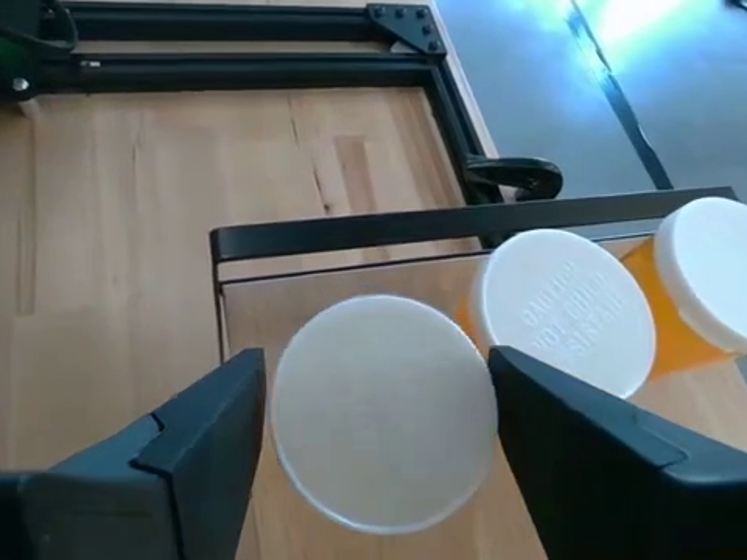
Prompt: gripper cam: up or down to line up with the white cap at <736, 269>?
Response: up

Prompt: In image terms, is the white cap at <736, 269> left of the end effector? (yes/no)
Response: no

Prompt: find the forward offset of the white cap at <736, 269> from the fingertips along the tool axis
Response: 0.030 m

